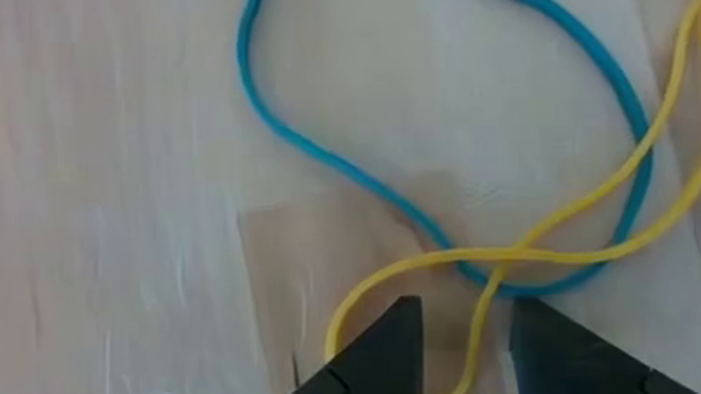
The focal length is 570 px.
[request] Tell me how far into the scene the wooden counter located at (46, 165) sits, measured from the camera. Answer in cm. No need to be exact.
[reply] I'd say 12 cm.
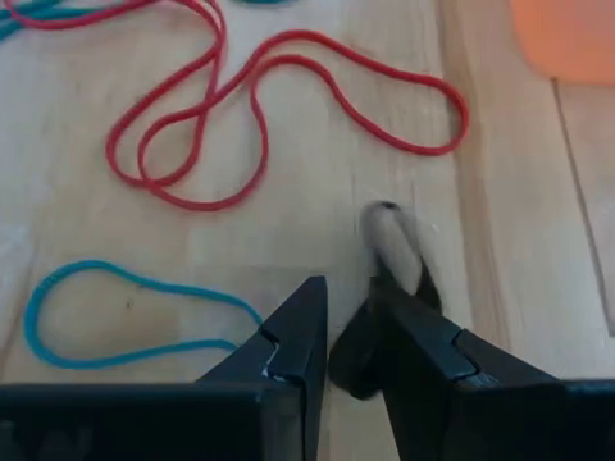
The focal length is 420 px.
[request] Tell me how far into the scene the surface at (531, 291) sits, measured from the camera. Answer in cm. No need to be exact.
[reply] I'd say 13 cm.
